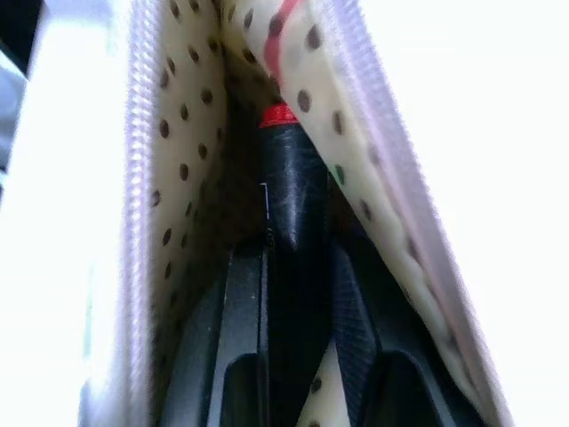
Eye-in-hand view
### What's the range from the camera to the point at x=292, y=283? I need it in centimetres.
8.2

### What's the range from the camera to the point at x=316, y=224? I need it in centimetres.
8.3

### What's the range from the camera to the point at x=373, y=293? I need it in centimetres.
6.4

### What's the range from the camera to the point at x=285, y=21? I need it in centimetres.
6.4

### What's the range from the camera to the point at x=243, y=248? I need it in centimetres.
7.2

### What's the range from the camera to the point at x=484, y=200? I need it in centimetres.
6.0

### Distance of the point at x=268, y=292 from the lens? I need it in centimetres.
6.9

